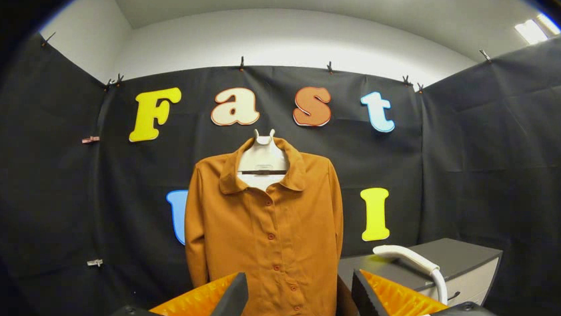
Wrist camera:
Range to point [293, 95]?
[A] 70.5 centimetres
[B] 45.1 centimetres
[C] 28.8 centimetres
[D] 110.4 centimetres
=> [D] 110.4 centimetres
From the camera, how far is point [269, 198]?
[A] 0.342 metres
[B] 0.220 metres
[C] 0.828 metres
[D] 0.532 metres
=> [D] 0.532 metres
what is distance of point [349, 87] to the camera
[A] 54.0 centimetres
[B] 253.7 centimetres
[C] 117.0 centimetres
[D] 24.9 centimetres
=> [C] 117.0 centimetres
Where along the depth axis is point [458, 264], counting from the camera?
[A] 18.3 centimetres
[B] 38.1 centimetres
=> [B] 38.1 centimetres
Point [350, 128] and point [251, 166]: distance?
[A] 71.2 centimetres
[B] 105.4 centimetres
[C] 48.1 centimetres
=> [A] 71.2 centimetres
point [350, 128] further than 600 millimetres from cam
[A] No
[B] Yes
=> [B] Yes
